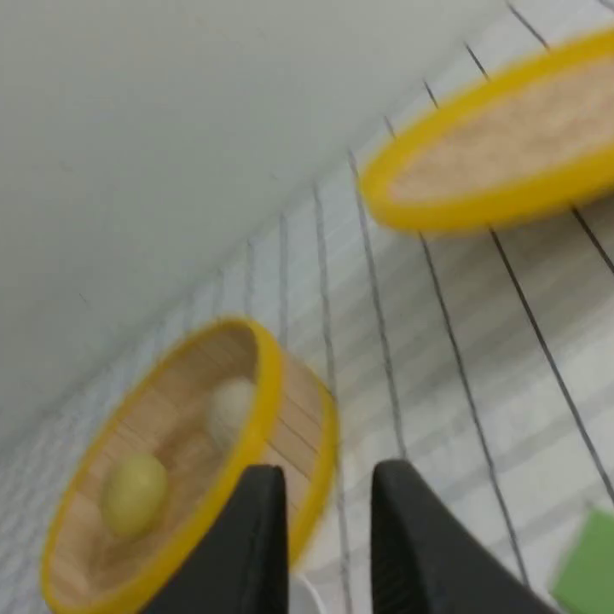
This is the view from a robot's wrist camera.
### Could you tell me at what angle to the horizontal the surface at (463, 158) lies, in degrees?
22

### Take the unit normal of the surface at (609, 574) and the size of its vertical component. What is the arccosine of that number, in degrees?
5

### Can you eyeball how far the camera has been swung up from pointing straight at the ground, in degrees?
65

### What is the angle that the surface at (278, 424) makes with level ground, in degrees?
86

